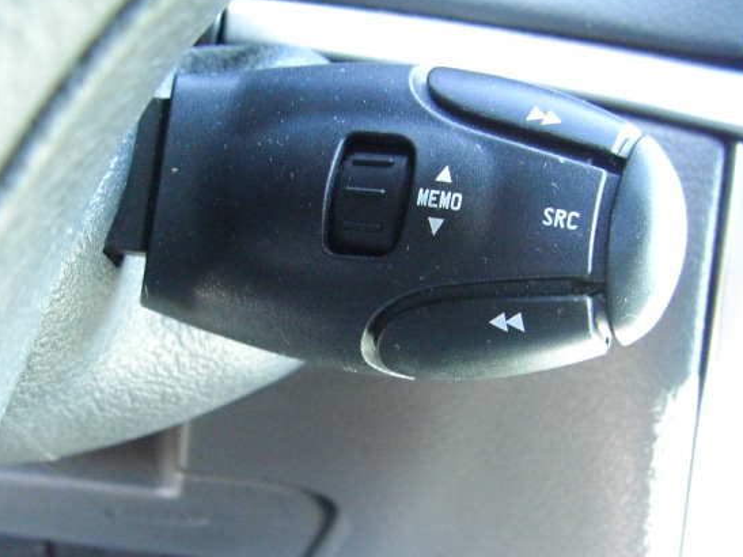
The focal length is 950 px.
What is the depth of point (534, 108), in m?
0.145
